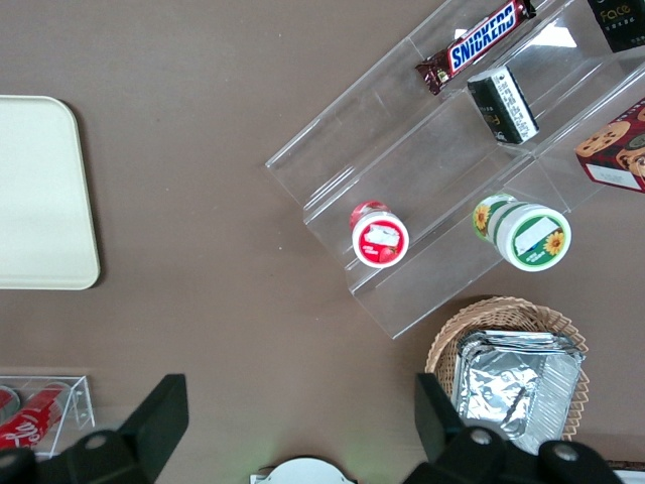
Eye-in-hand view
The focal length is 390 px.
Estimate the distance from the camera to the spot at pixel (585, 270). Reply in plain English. Roughly 22.5 inches from the viewpoint.
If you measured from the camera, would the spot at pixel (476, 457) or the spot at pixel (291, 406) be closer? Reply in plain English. The closer one is the spot at pixel (476, 457).
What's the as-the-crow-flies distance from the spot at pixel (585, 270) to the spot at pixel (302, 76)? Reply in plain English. Looks like 19.4 inches.
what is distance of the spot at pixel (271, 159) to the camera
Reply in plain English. 20.6 inches, roughly.
